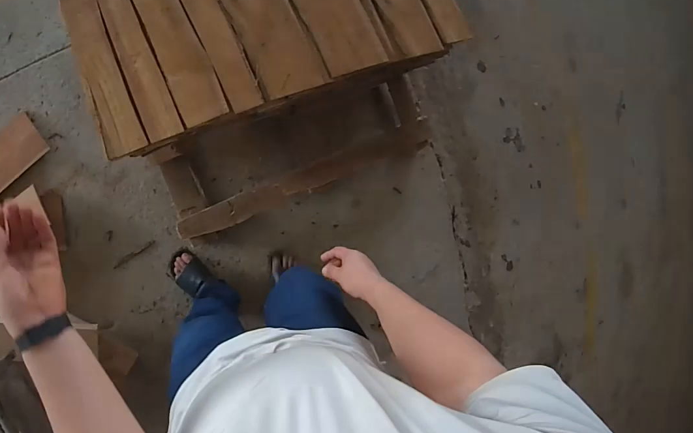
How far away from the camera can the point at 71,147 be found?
1.116 meters

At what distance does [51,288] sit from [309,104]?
1141mm

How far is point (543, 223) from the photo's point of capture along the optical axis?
2021 millimetres

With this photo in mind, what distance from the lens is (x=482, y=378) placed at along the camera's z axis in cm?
42.6

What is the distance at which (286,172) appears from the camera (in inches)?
54.39

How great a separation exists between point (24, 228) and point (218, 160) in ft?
3.304

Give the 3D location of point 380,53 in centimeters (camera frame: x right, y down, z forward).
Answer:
(11.9, -46.4, 109.3)

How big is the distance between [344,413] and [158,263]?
1.149m

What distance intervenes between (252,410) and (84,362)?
180 millimetres

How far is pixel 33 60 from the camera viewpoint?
3.441 feet

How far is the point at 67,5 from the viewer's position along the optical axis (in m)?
0.770

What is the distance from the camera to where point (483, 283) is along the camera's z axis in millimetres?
1869

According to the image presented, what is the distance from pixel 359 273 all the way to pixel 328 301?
0.120 metres

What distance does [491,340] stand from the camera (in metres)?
1.939

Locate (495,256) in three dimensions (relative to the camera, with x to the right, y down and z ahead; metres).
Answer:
(0.746, 0.176, 1.882)

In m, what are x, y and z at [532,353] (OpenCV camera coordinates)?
(1.156, 0.747, 2.115)

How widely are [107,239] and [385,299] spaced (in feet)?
3.407

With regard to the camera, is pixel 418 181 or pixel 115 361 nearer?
pixel 115 361

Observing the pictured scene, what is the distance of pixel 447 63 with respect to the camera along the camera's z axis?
1.773 metres
